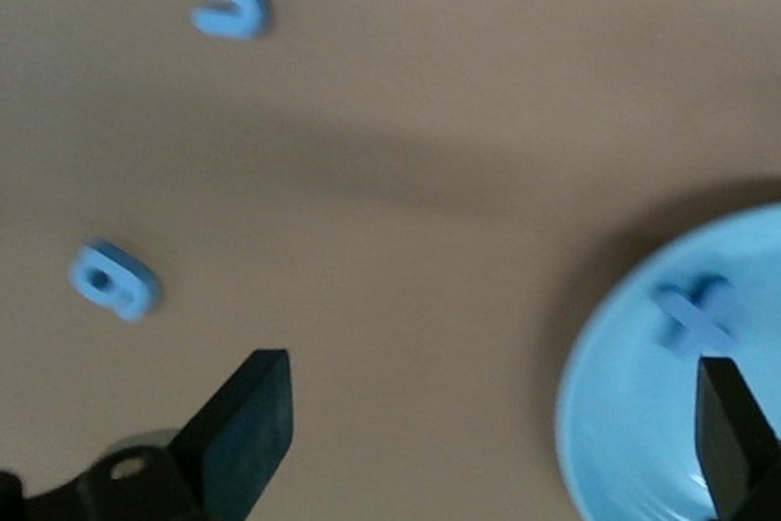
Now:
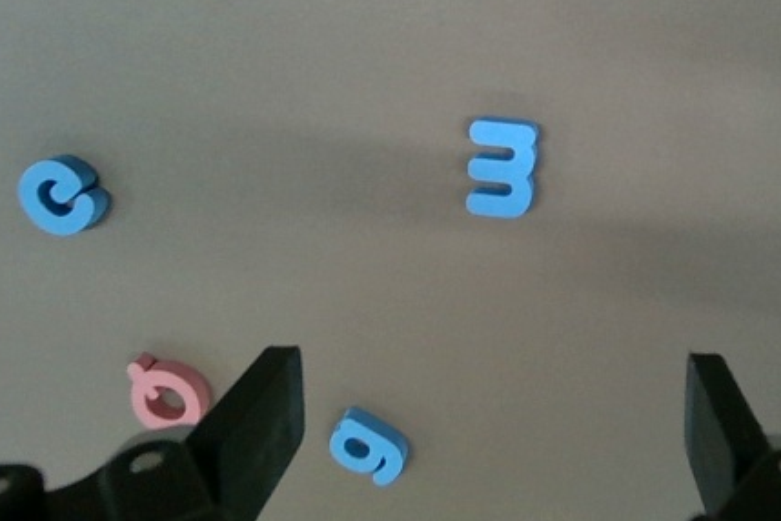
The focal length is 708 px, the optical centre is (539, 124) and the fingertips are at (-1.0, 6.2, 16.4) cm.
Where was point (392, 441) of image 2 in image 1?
[138, 276]
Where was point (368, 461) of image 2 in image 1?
[115, 296]
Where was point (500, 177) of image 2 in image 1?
out of view
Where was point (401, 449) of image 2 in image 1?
[148, 284]
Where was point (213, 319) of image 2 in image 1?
out of view
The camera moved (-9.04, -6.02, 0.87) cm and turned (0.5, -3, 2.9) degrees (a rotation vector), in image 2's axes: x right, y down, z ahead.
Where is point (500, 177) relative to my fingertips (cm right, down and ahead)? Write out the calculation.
Match in image 1: out of view, so can't triangulate
Estimated depth ~ 26.0 cm
Right of the camera = (x - centre x) * depth / focal length = (500 - 539) * 26.0 / 708 = -1.4 cm
Down from the camera = (y - centre y) * depth / focal length = (177 - 124) * 26.0 / 708 = 1.9 cm
From the fingertips = (right, down, depth) - fingertips = (-1.4, 1.9, 26.0) - (-1.0, 6.2, 16.4) = (-0.4, -4.3, 9.6) cm
Is that point where the fingertips would close? no
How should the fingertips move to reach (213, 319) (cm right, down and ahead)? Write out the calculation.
Match in image 1: out of view, so can't triangulate
Estimated depth ~ 29.9 cm
Right of the camera = (x - centre x) * depth / focal length = (213 - 539) * 29.9 / 708 = -13.8 cm
Down from the camera = (y - centre y) * depth / focal length = (319 - 124) * 29.9 / 708 = 8.2 cm
From the fingertips = (right, down, depth) - fingertips = (-13.8, 8.2, 29.9) - (-1.0, 6.2, 16.4) = (-12.8, 2.0, 13.5) cm
Is that point where the fingertips would close? no
